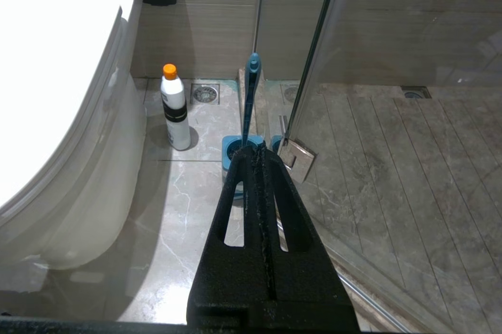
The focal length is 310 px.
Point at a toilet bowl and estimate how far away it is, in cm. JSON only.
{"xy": [32, 127], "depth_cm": 42.1}
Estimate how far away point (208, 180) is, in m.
0.895
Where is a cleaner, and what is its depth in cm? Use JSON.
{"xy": [172, 87], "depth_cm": 75.7}
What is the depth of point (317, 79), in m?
0.423
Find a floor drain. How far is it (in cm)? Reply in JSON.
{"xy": [203, 90], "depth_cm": 109.2}
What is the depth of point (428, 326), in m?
0.655
